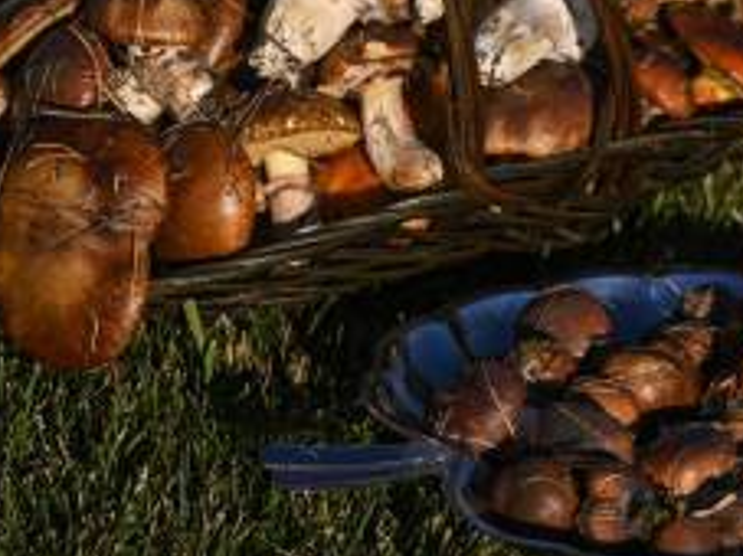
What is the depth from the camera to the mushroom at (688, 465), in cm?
311.3
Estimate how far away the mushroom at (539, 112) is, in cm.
368.4
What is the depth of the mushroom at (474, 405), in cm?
322.9
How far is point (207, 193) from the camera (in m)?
3.514
